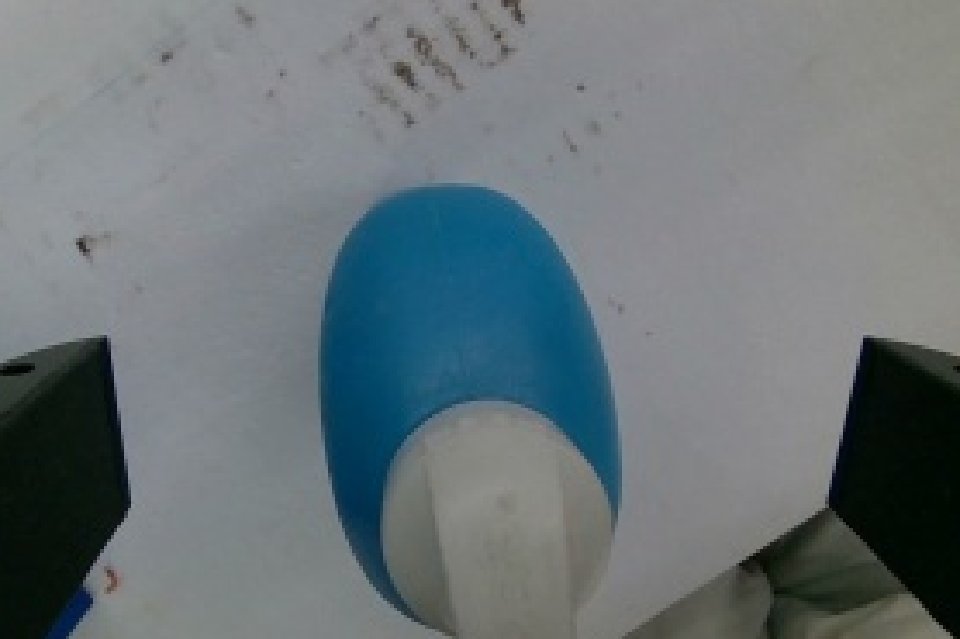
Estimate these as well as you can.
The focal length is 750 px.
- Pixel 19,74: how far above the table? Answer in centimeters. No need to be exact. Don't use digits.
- zero centimetres
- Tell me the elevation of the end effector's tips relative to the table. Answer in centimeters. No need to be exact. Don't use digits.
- eighteen centimetres
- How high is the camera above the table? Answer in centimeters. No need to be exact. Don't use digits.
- twenty-nine centimetres
